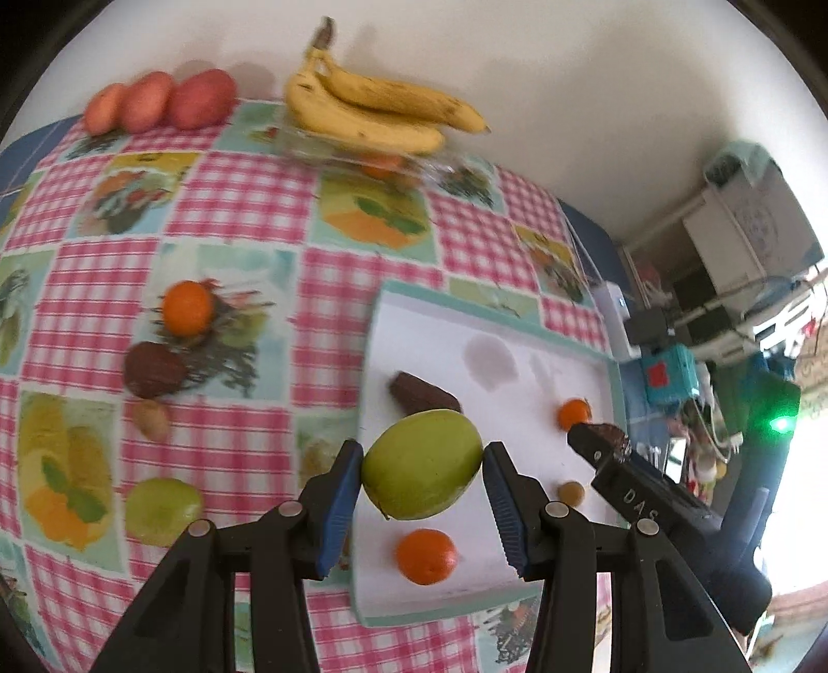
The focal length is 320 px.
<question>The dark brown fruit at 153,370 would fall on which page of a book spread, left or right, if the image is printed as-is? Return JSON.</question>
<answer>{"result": "left"}</answer>
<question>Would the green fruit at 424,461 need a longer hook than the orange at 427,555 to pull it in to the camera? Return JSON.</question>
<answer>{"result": "no"}</answer>
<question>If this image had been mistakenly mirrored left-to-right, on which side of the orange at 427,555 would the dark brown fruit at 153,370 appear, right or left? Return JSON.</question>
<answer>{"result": "right"}</answer>
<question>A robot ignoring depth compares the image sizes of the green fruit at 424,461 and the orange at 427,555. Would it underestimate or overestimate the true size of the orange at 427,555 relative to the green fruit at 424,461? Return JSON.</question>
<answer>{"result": "underestimate"}</answer>
